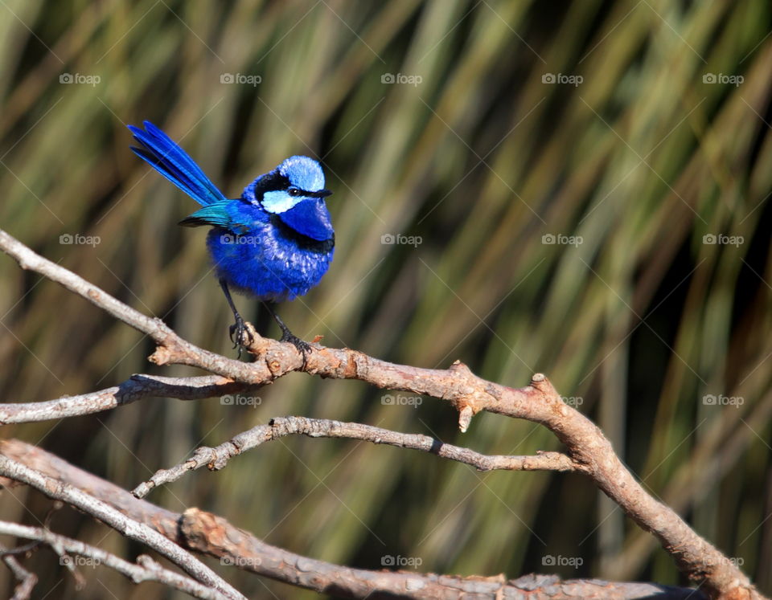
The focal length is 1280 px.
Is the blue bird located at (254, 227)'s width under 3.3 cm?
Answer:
nope
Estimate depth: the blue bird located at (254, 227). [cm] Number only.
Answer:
48.6
